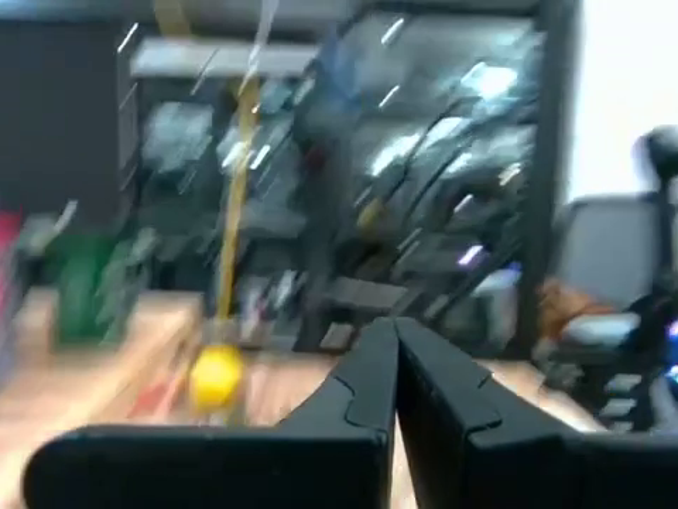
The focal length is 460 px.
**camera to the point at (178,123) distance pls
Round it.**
1.19 m.

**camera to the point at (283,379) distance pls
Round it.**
0.67 m.

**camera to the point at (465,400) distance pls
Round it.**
0.06 m.

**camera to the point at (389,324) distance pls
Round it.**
0.10 m.

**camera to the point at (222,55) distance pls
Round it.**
1.11 m.

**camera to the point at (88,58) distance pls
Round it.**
1.09 m.

